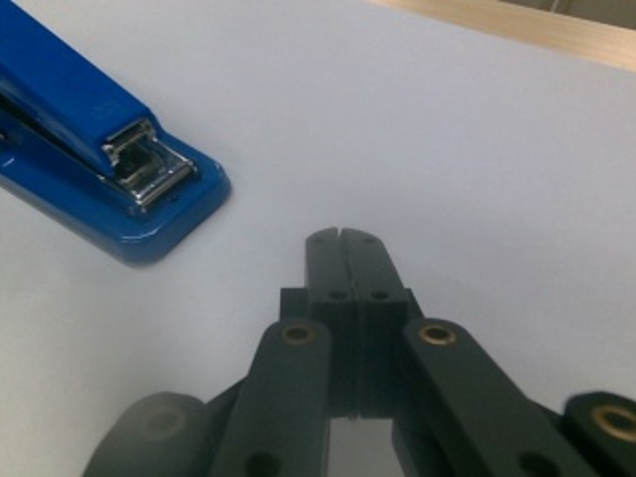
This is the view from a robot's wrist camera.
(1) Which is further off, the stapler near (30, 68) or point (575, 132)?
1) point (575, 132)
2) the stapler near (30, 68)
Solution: 1)
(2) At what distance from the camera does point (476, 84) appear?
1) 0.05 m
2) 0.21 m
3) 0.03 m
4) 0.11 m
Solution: 2)
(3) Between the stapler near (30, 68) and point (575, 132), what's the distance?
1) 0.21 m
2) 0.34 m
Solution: 1)
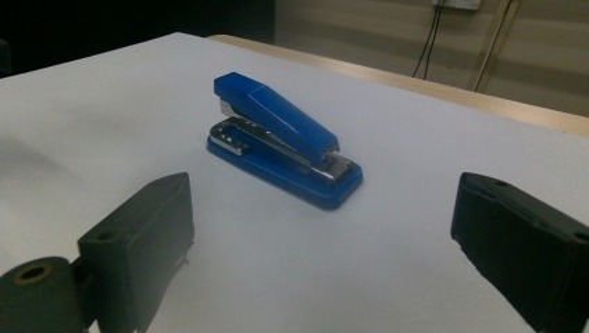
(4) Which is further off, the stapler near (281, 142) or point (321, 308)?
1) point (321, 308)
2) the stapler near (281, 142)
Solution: 2)
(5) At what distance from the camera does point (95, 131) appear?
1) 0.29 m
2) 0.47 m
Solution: 1)
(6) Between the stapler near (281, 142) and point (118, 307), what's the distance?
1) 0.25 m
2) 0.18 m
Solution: 2)
